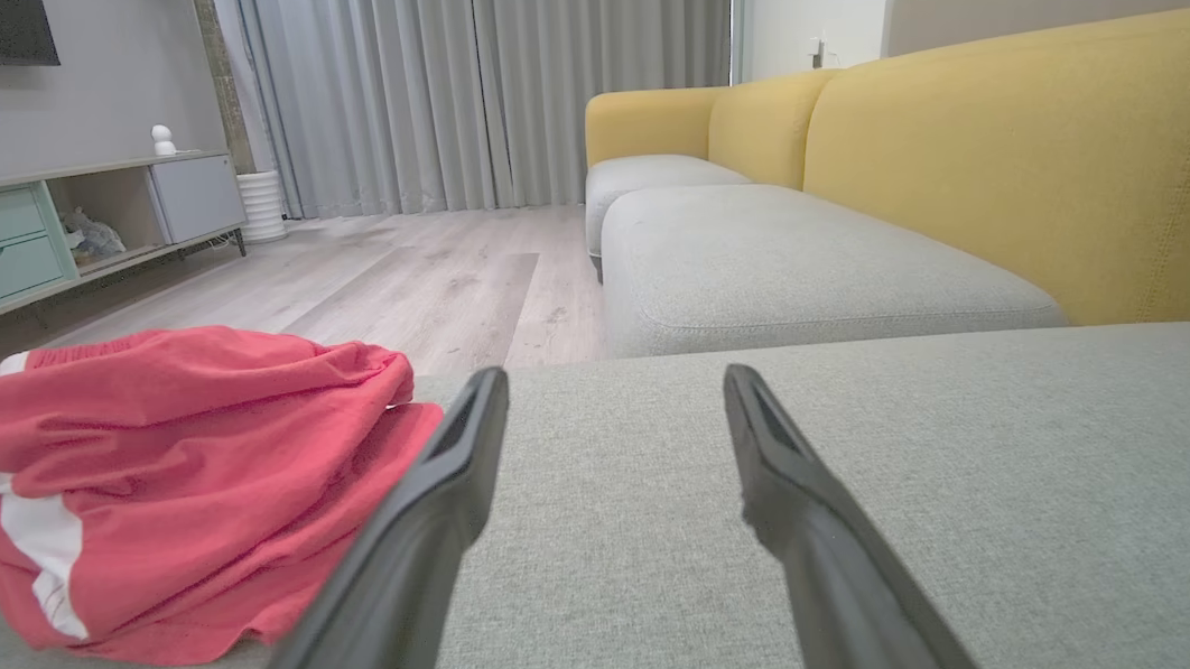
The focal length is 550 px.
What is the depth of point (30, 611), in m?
0.209
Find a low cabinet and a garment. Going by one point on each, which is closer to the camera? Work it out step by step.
Low cabinet: at (9, 238), depth ~ 150.6 cm
Garment: at (165, 472), depth ~ 23.9 cm
Depths: 23.9 < 150.6
Closer to the camera: garment
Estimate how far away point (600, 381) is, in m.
0.421
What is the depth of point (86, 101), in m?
2.123
